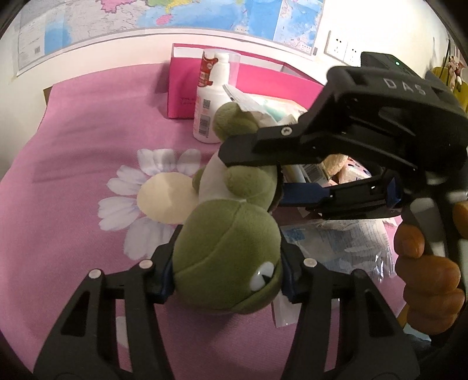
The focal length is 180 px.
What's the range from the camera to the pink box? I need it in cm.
23 centimetres

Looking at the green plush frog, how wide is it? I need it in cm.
5 centimetres

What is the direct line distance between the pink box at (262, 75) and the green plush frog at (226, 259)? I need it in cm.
25 centimetres

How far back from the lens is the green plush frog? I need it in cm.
7 centimetres

